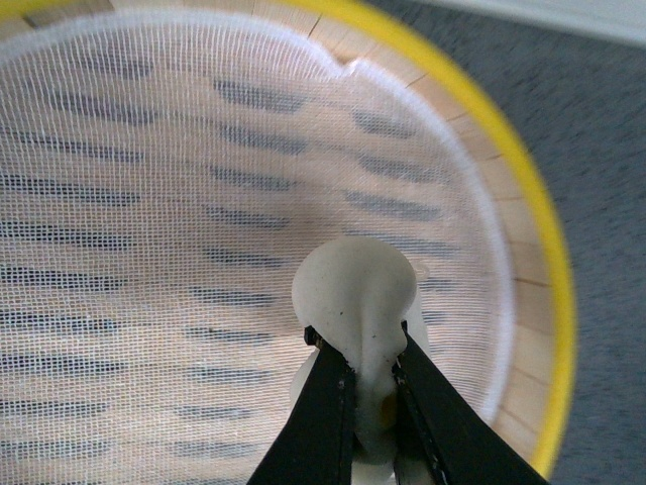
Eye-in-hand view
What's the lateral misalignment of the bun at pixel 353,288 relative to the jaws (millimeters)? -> left: 4
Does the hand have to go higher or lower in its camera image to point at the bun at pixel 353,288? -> up
